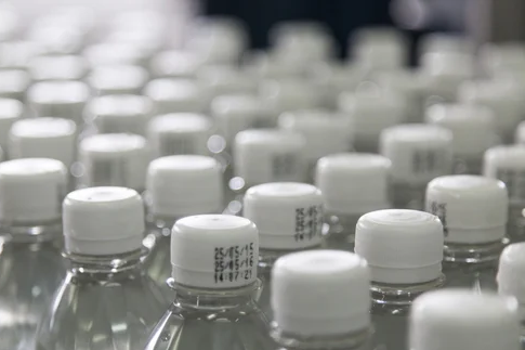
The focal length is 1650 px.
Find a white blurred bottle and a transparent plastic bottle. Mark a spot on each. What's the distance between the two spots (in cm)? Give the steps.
White blurred bottle: pixel (283, 224), depth ≈ 59.3 cm
Transparent plastic bottle: pixel (17, 273), depth ≈ 67.8 cm
Difference in the image plane ≈ 10.7 cm
Depth difference = 67.8 - 59.3 = 8.5 cm
Straight-line distance = √(difference in the image plane² + depth difference²) = √(10.7² + 8.5²) = 13.7 cm
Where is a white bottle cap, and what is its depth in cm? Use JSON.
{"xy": [466, 338], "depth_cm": 45.6}
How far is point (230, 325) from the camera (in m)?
0.556
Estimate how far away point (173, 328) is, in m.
0.559
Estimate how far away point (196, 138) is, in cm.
78.3
